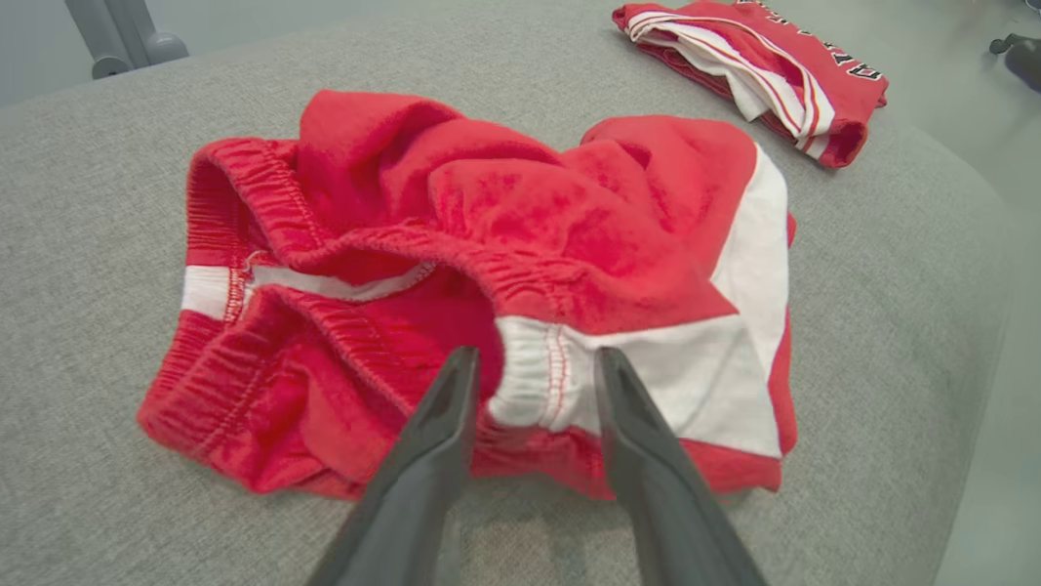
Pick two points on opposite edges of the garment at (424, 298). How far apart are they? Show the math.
Real size: about 21.0 cm
Opposite edges: (184, 287), (786, 315)
Size in pixels = sqrt((786 - 184)^2 + (315 - 287)^2) = 603 px
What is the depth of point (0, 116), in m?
0.224
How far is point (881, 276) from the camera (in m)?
0.267
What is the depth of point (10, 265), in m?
0.165
